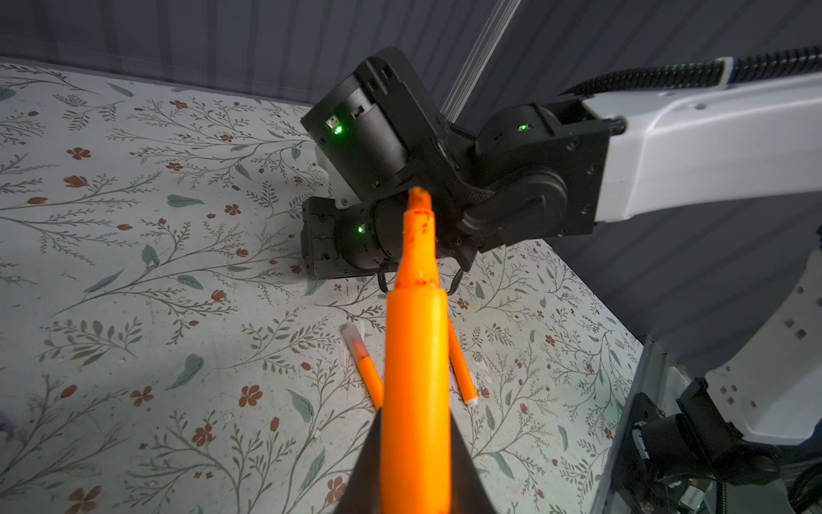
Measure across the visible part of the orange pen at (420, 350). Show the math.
True size: about 1.5 cm
Opposite edges: (385, 350), (450, 350)
Size in the image = 450 - 385 = 65 px
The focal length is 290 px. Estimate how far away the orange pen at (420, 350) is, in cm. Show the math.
Distance from the camera = focal length * true size / size in the image = 290 * 1.5 / 65 = 6.7 cm
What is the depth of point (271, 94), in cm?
54.5
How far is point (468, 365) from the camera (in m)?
0.353
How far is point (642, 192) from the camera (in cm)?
15.7
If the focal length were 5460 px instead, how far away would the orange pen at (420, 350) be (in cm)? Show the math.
Distance from the camera = focal length * true size / size in the image = 5460 * 1.5 / 65 = 126.0 cm
